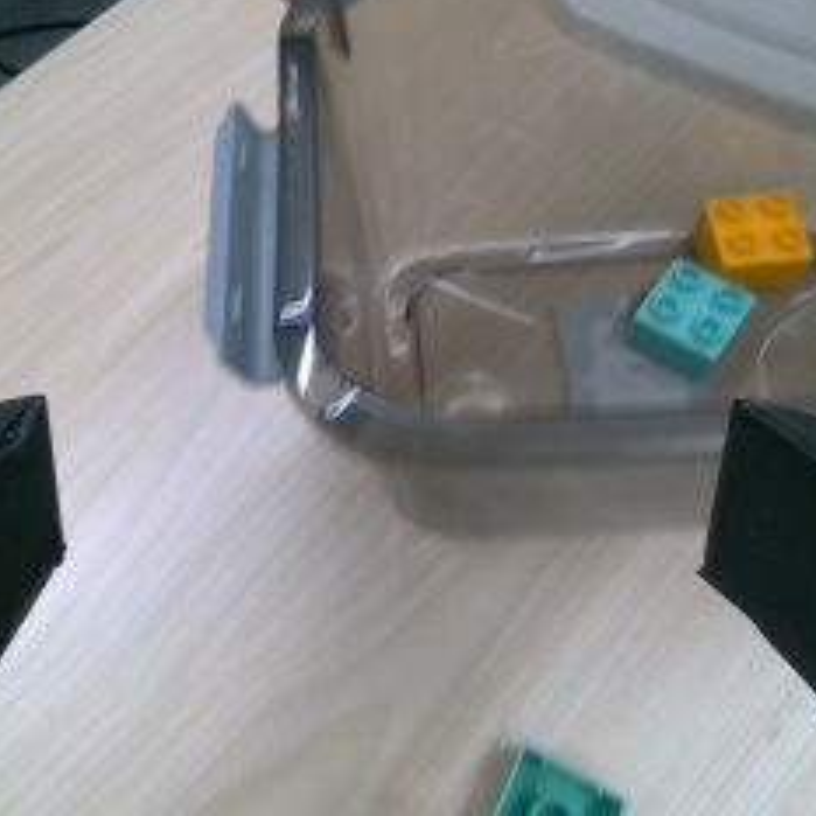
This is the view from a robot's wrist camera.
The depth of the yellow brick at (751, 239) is 29 cm.
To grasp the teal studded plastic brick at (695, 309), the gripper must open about 3 cm.
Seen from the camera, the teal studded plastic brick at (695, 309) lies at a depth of 28 cm.
